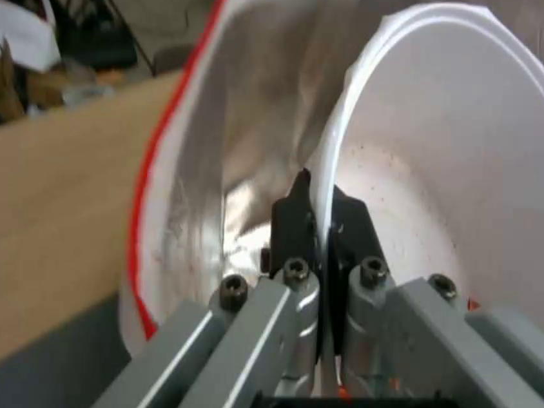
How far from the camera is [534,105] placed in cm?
18.2

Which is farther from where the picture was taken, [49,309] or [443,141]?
[49,309]

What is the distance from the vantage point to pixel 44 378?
12.40 inches

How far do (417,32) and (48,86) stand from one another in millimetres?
1574

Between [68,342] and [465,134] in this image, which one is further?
[68,342]

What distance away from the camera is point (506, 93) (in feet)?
0.608

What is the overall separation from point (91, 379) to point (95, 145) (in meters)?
0.255

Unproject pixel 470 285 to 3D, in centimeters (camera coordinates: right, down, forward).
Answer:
(14.8, 4.5, 22.5)

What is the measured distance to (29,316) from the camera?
34.0 centimetres

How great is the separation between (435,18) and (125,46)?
1.837 m

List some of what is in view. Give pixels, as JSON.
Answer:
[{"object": "takeout bag", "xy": [196, 173]}]

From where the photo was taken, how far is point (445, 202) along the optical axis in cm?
22.8

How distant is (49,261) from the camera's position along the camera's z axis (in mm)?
372

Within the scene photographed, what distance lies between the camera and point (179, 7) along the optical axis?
2.187 metres

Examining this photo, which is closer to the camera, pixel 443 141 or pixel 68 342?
pixel 443 141

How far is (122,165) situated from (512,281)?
456mm

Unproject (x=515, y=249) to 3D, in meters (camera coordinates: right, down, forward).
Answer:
(0.169, 0.023, 0.207)

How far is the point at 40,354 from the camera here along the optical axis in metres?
0.324
